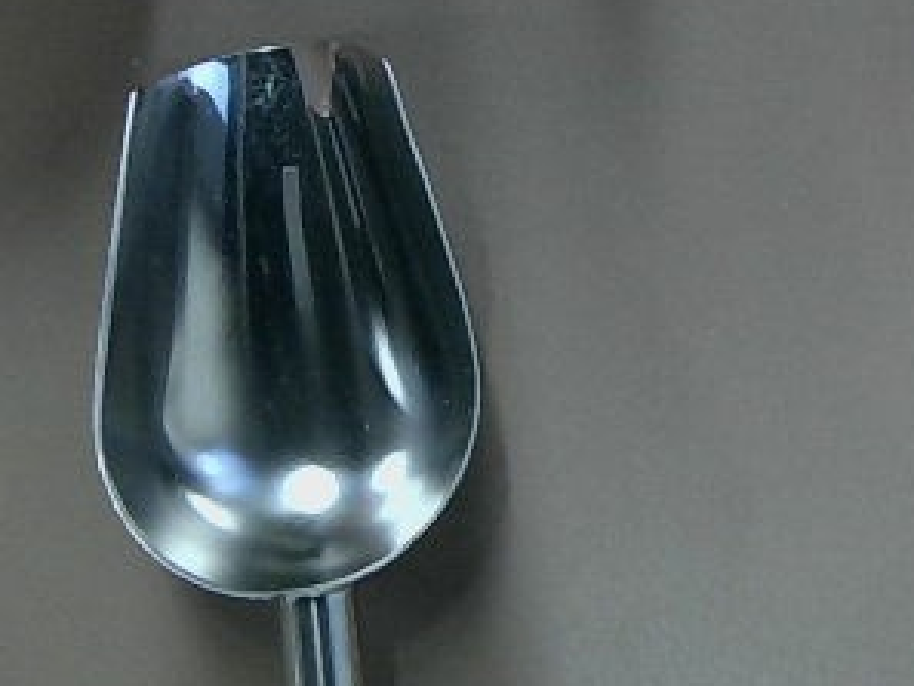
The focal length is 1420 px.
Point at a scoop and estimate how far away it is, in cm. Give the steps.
Pixel: (284, 358)
Opposite edges: (111, 497), (427, 525)
Apparent size = sqrt((427 - 111)**2 + (525 - 497)**2) = 317 px
Actual size ~ 7.9 cm
Distance = focal length * actual size / apparent size = 1420 * 7.9 / 317 = 35.4 cm
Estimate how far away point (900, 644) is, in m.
0.40
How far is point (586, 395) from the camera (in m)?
0.40
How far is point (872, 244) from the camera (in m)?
0.40
